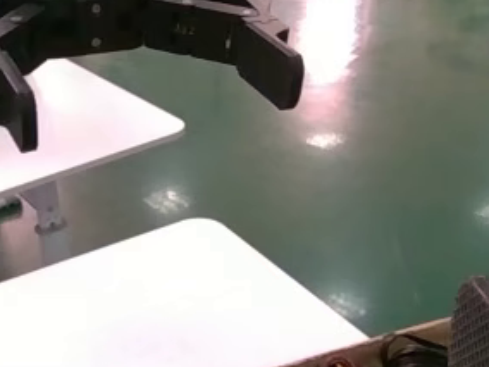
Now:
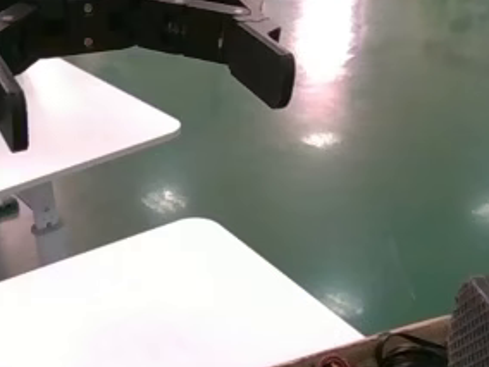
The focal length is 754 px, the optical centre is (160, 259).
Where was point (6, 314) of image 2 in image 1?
[7, 314]
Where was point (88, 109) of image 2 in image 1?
[94, 109]
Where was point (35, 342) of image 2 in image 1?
[39, 341]
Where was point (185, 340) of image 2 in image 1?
[188, 340]
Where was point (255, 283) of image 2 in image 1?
[259, 283]
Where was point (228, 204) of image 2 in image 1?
[231, 204]
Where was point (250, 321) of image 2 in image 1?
[254, 321]
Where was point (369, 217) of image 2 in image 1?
[372, 218]
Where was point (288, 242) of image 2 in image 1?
[291, 242]
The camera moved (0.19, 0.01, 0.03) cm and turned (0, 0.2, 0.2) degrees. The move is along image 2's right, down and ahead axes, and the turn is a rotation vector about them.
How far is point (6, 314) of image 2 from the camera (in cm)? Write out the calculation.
Same point in image 1: (7, 314)
Lens distortion: small
Without the rotation = (7, 314) rotated by (0, -0.2, -0.2) degrees = (4, 315)
Shift in x = 4 - 6 = -2 px, too small to triangulate
Estimated depth ≈ 90.7 cm
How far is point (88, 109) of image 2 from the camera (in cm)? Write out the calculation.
Same point in image 1: (94, 109)
Lens distortion: small
Without the rotation = (94, 109) rotated by (0, -0.2, -0.2) degrees = (91, 109)
Shift in x = 91 - 88 = 3 px, too small to triangulate
Estimated depth ≈ 145.6 cm
